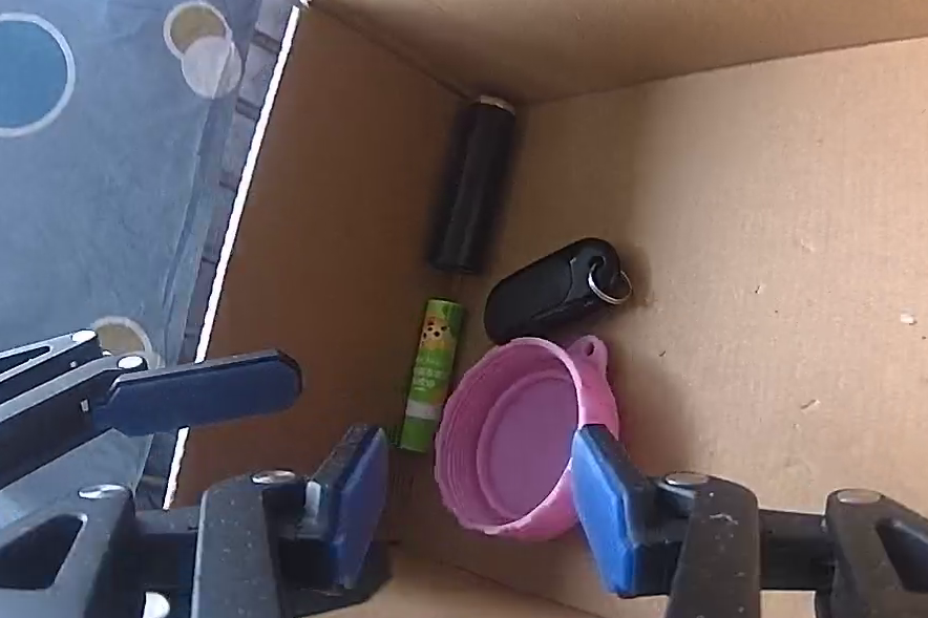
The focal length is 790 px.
The position of the black key fob at (554,291), relative to the black cylinder at (472,191) in the camera's left/right, up/down and forward/back directions, is 32 mm right, 43 mm down and 46 mm back.
Considering only the image's vertical axis, the way the black cylinder lies from the small green tube is up.
